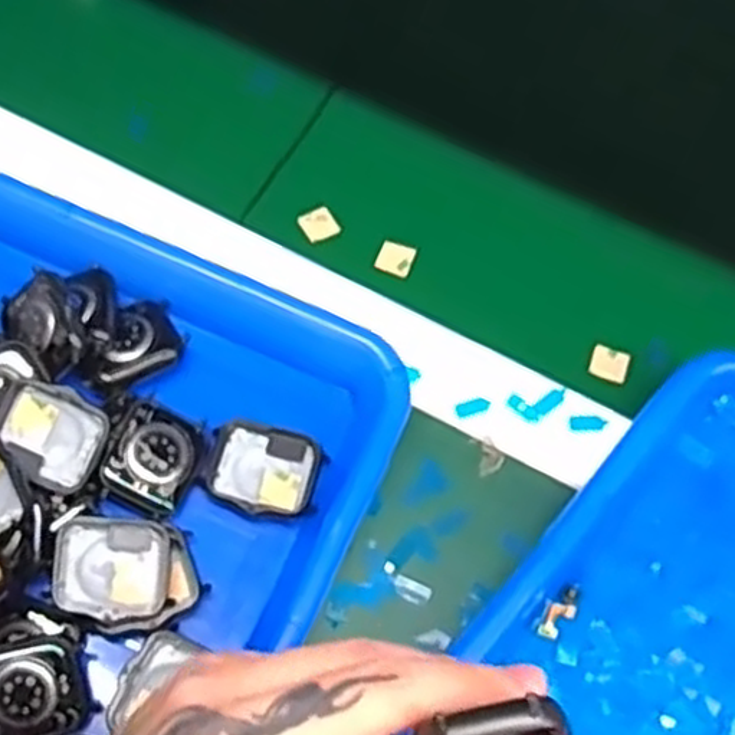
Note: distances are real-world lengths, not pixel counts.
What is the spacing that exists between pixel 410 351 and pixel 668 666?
0.166 meters

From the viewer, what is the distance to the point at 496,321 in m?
0.455

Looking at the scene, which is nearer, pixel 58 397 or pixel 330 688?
pixel 330 688

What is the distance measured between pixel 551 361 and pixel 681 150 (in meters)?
0.286

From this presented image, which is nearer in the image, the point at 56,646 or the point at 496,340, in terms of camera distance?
the point at 56,646

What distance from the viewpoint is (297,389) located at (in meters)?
0.413

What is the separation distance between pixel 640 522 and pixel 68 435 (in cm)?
23.3

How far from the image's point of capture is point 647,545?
40.1cm

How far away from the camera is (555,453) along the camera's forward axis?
41.8 centimetres

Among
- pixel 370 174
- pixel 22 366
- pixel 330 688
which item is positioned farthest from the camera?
pixel 370 174

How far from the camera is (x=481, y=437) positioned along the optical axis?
1.377 feet

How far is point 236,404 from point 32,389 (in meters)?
0.083

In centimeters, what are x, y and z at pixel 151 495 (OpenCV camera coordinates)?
(-8.5, 5.1, 37.5)

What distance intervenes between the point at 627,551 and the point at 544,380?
0.083 meters

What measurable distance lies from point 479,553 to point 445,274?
13.6cm

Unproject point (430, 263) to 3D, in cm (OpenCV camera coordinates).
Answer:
(2.8, -4.7, 46.6)

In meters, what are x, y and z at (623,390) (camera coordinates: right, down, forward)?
(0.110, 0.012, 0.442)

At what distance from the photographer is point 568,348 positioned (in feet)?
1.482

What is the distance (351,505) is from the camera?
373 mm

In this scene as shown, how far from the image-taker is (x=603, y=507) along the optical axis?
387 millimetres

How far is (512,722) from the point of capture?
0.229 meters

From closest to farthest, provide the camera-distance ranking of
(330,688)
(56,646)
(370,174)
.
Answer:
(330,688) < (56,646) < (370,174)

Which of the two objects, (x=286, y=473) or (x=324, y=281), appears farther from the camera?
(x=324, y=281)
